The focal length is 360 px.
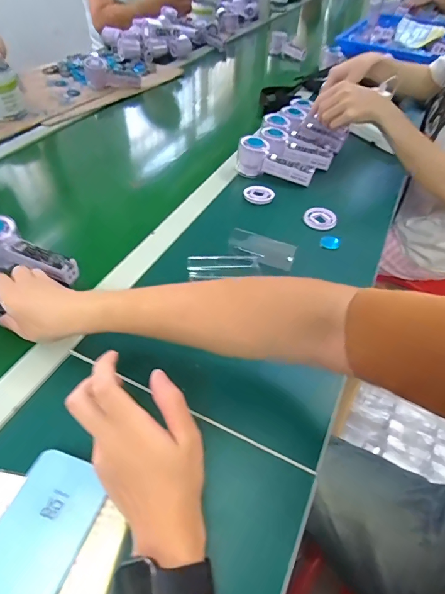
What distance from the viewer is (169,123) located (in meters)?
2.017

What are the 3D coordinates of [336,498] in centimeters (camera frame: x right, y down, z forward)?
(15.2, 26.8, 48.1)

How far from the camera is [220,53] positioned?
131.5 centimetres

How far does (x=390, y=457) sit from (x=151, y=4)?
1.736 meters

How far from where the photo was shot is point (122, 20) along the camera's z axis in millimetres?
1455

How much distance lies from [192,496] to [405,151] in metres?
0.643

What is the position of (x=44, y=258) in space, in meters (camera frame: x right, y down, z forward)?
(-0.243, -0.053, 0.491)

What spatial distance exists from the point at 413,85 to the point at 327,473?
2.933 feet

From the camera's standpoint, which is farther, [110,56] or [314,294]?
[110,56]

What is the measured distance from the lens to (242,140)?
0.669 metres

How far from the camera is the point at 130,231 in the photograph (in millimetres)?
2605

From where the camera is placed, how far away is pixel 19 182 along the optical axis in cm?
214.0

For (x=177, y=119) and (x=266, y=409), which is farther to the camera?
(x=177, y=119)

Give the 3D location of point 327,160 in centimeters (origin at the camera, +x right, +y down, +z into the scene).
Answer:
(20.8, -27.2, 71.6)

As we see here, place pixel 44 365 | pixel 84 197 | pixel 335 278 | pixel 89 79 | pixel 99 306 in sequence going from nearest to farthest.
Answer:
pixel 99 306
pixel 44 365
pixel 335 278
pixel 89 79
pixel 84 197

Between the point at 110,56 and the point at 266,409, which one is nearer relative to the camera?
the point at 266,409

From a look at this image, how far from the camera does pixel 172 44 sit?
114.7 cm

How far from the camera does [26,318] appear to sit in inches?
15.03

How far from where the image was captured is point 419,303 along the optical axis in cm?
26.4

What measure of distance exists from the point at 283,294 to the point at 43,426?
11.64 inches

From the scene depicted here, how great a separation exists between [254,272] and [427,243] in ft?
1.842

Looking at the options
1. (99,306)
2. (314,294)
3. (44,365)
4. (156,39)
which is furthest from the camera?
(156,39)

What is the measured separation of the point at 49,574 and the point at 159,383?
16.8 cm
